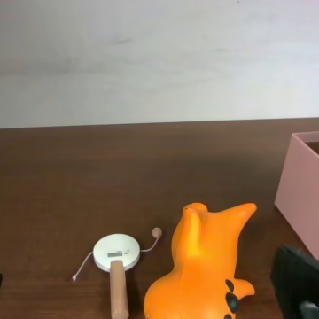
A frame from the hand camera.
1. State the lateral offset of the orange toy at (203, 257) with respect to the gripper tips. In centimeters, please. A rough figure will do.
right: 5cm
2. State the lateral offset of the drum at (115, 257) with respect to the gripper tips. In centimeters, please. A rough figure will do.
left: 2cm
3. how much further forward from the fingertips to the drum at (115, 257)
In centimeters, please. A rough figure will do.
15cm
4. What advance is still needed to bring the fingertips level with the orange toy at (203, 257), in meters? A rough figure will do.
0.10m
